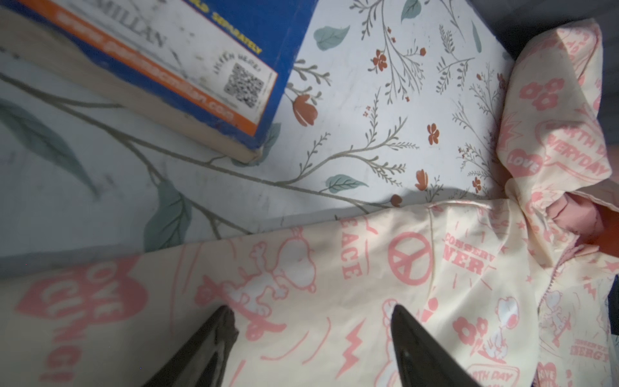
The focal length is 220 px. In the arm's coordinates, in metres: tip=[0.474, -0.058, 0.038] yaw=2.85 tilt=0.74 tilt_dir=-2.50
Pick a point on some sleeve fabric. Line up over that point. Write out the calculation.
Sleeve fabric: at (335, 268)
Going straight down, the gripper lands at: (296, 304)
Offset right in the image ≈ 0.024 m
Offset up in the image ≈ 0.014 m
Image right, in the arm's axes = (cos(yaw), sin(yaw)) = (cos(2.85), sin(2.85)) = (-0.958, 0.287)
Image up, in the arm's axes = (-sin(yaw), cos(yaw)) = (-0.287, -0.958)
Move = offset right * image right + offset up * image up = 0.024 * (-0.958, 0.287) + 0.014 * (-0.287, -0.958) = (-0.027, -0.007) m
Goal = tip + move = (0.474, -0.058) + (-0.027, -0.007) = (0.447, -0.065) m
Length of the move = sqrt((-0.027)^2 + (-0.007)^2) = 0.028 m
Lined up before the move (within 0.02 m)? 0.028 >= 0.02, so no
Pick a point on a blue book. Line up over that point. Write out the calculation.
Blue book: at (167, 67)
Going straight down, the gripper lands at: (296, 304)
Offset right in the image ≈ -0.056 m
Offset up in the image ≈ 0.086 m
Image right, in the arm's axes = (cos(yaw), sin(yaw)) = (cos(2.85), sin(2.85)) = (-0.958, 0.287)
Image up, in the arm's axes = (-sin(yaw), cos(yaw)) = (-0.287, -0.958)
Move = offset right * image right + offset up * image up = -0.056 * (-0.958, 0.287) + 0.086 * (-0.287, -0.958) = (0.029, -0.098) m
Goal = tip + move = (0.474, -0.058) + (0.029, -0.098) = (0.503, -0.156) m
Length of the move = sqrt(0.029^2 + (-0.098)^2) = 0.102 m
Lined up before the move (within 0.02 m)? 0.102 >= 0.02, so no
